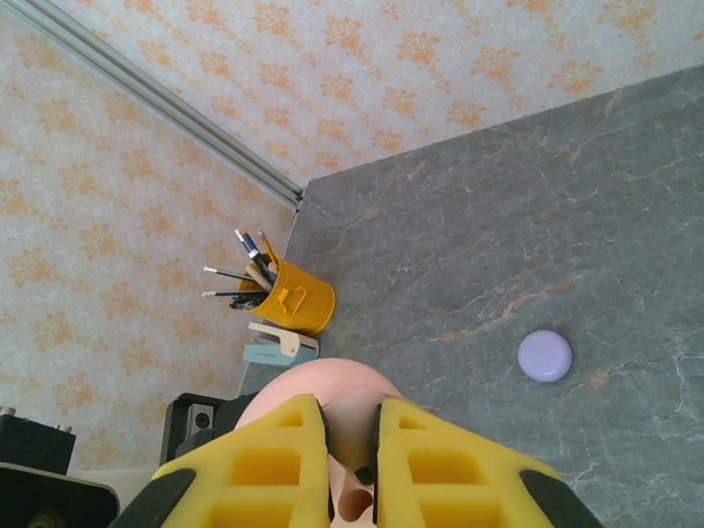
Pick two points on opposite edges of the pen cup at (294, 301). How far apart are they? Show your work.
Real size ≈ 8.4 cm
Edge pixels: (283, 327), (307, 273)
Size in pixels = √((307 - 283)² + (327 - 273)²) = 59 px
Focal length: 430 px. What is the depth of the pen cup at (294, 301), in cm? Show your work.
Depth = focal length · real size / size in pixels = 430 · 8.4 / 59 = 61.2 cm
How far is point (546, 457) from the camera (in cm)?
38.6
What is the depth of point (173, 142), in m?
0.752
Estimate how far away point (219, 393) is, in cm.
77.9
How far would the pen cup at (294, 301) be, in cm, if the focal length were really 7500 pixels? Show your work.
Depth = focal length · real size / size in pixels = 7500 · 8.4 / 59 = 1067.8 cm
